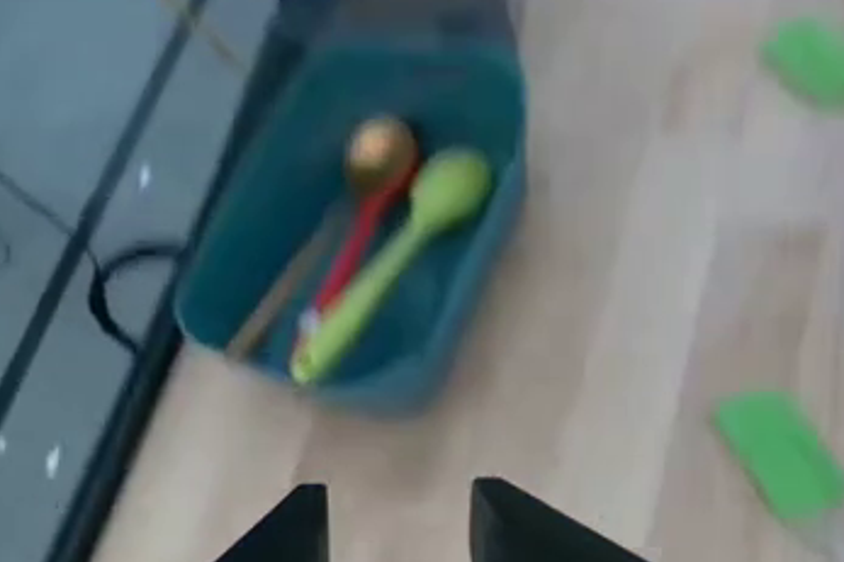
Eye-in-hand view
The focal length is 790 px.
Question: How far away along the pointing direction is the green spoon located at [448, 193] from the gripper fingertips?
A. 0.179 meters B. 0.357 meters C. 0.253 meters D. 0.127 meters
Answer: B.

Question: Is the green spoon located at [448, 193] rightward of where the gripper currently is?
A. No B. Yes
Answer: B.

